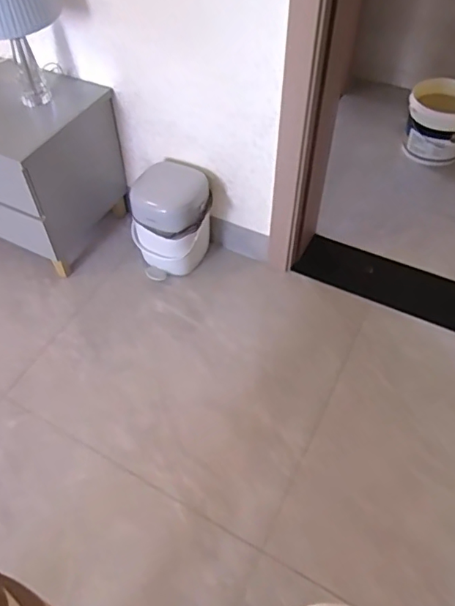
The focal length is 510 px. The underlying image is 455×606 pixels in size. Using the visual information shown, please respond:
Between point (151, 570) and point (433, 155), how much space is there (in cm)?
174.5

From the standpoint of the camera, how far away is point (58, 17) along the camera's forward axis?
126.7cm

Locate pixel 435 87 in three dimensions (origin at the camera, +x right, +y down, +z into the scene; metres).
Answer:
(0.799, -0.835, 1.967)

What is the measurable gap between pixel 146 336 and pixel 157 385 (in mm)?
168

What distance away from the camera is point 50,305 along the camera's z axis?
1.62 meters

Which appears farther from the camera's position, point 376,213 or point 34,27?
point 376,213

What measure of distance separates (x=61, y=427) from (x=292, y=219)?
0.91 meters

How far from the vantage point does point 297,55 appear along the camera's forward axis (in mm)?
1142

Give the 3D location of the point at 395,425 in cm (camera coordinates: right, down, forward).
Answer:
(43.2, 31.4, 139.8)

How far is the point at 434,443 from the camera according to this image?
1396 mm

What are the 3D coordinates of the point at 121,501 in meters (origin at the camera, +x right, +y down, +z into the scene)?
(-0.268, 0.496, 1.323)

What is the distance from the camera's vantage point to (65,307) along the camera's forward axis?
5.293 ft

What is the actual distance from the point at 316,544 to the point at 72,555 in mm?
577

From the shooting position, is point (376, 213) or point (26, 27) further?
point (376, 213)

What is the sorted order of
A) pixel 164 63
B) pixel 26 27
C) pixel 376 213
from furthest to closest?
pixel 376 213
pixel 164 63
pixel 26 27

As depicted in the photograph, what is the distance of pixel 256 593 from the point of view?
46.90 inches

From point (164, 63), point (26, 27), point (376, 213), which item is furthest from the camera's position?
point (376, 213)

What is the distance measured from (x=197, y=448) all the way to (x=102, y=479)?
10.11 inches

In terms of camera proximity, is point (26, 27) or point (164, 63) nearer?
point (26, 27)

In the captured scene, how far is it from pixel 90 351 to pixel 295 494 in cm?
70.5

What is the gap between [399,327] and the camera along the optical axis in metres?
1.57

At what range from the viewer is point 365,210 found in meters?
1.88

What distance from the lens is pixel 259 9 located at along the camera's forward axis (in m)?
1.11
